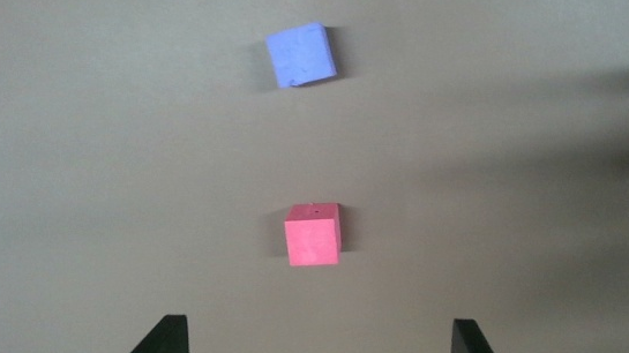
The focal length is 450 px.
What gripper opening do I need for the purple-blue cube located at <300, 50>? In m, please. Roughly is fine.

Roughly 0.06 m.

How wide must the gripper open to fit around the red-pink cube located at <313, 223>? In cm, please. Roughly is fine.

Roughly 6 cm.

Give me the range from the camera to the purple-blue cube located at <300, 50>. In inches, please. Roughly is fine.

Roughly 19 in.

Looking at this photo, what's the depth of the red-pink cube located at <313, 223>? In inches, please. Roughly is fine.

Roughly 21 in.

